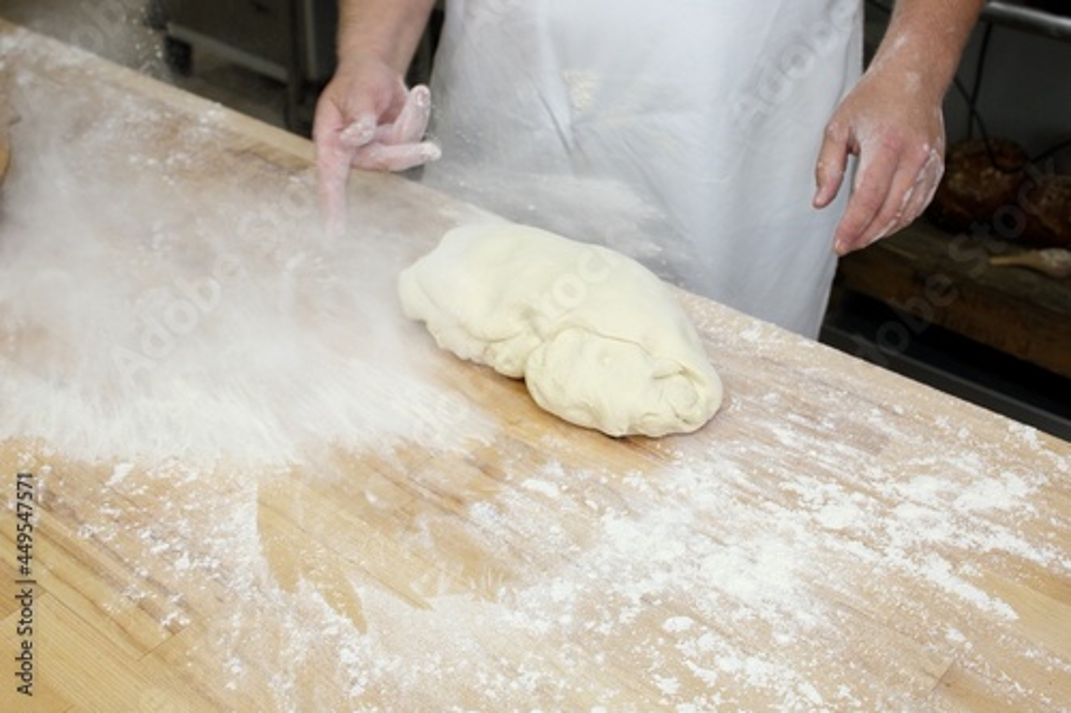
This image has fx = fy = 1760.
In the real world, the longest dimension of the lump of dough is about 0.33 meters.
